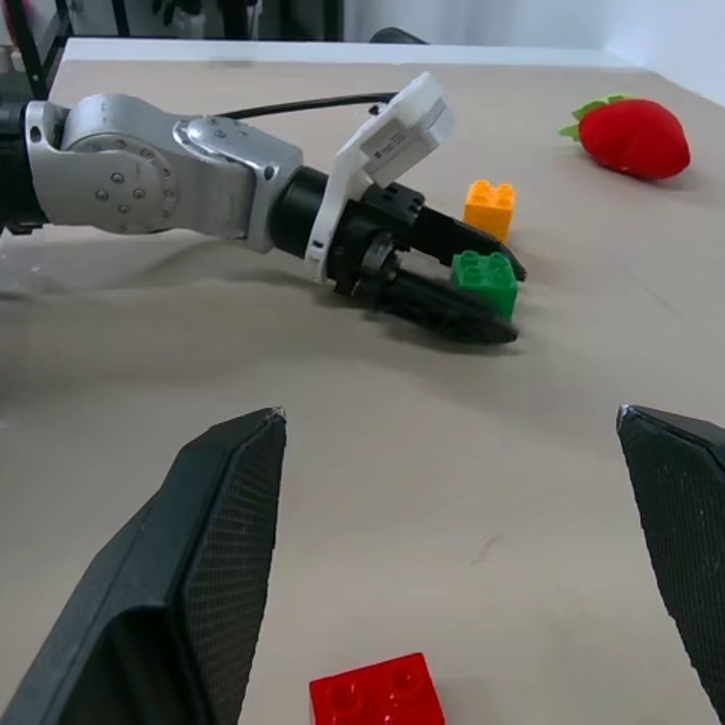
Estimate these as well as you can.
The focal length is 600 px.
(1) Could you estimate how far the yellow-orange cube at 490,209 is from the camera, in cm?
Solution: 36.7 cm from the camera.
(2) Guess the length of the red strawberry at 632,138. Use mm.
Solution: Looks like 101 mm.
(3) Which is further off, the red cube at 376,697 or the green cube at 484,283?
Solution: The green cube, I'd say.
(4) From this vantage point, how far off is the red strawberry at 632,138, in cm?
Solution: I'd estimate 48.9 cm.
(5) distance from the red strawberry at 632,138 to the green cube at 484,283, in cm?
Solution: Around 27.8 cm.
